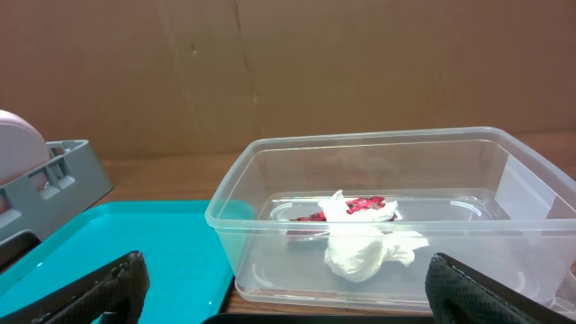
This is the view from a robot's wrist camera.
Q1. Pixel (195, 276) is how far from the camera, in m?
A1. 0.338 m

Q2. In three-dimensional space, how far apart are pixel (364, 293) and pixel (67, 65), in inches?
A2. 28.3 in

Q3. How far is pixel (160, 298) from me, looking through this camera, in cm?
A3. 31.7 cm

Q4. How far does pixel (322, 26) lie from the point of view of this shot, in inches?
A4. 20.5 in

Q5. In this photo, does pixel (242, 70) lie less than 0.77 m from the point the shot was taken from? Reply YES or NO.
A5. YES

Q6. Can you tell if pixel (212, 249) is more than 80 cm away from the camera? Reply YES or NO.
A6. NO

